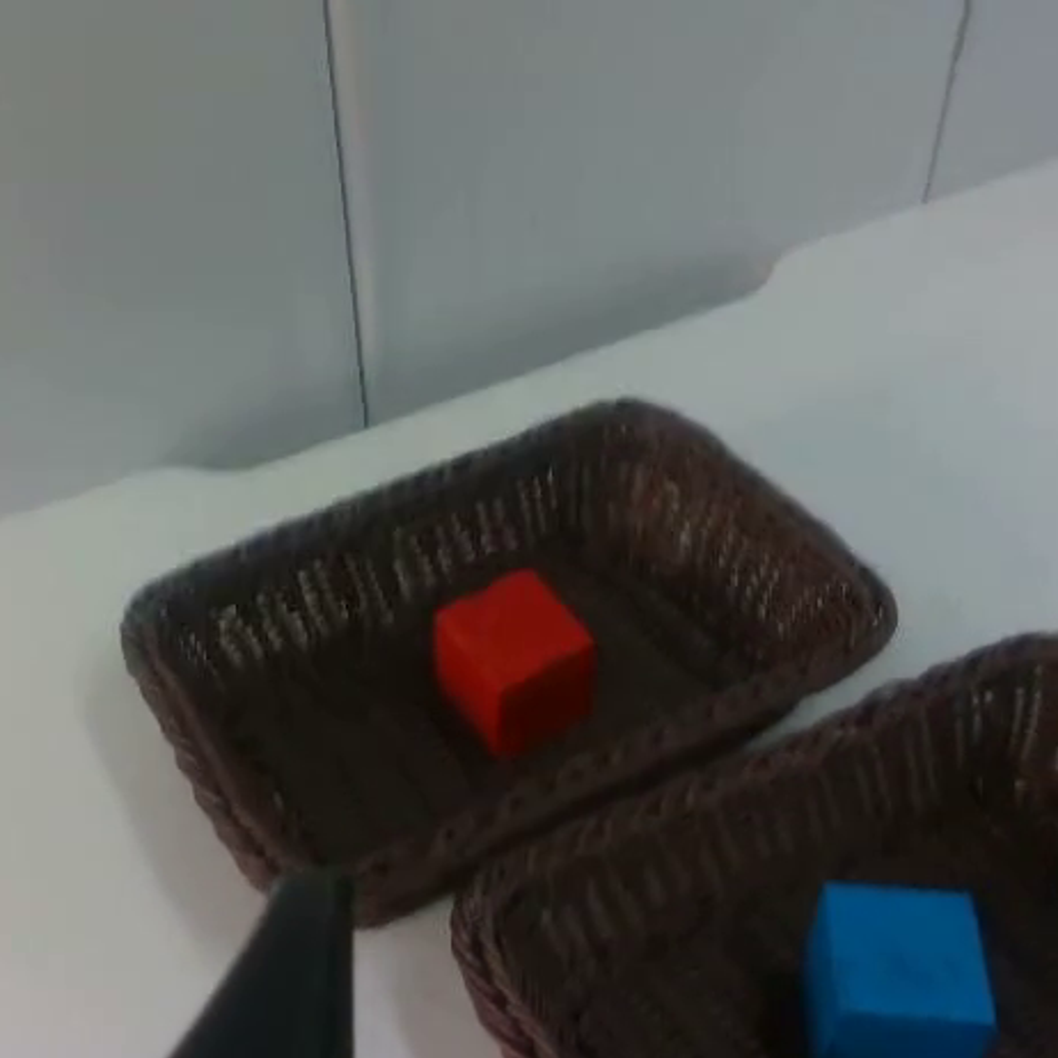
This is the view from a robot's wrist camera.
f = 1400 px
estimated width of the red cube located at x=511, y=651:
7 centimetres
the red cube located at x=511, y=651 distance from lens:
58 centimetres
